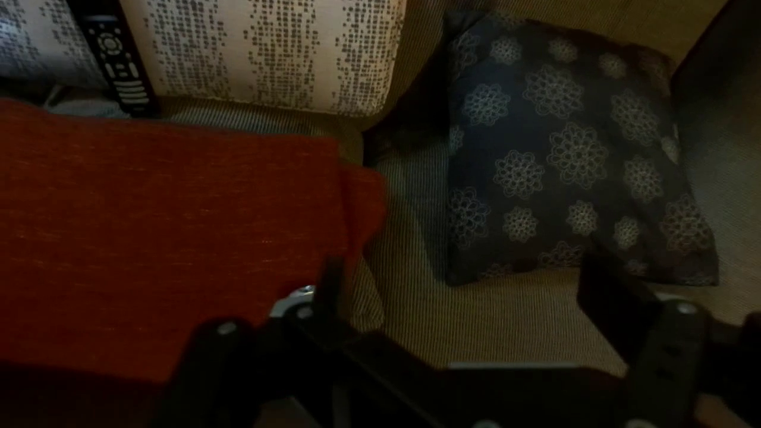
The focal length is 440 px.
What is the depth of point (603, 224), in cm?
67.8
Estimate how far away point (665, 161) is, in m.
0.723
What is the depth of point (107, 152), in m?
0.534
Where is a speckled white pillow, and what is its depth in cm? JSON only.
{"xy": [289, 54], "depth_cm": 60.1}
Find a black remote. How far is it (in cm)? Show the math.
Location: (117, 43)
Edge pixels: (99, 63), (135, 45)
Apparent size = sqrt((135 - 99)^2 + (63 - 45)^2) = 40 px
Real size ≈ 5.4 cm
Depth = focal length * real size / apparent size = 440 * 5.4 / 40 = 59.4 cm
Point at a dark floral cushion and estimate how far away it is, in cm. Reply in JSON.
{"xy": [569, 186], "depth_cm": 66.7}
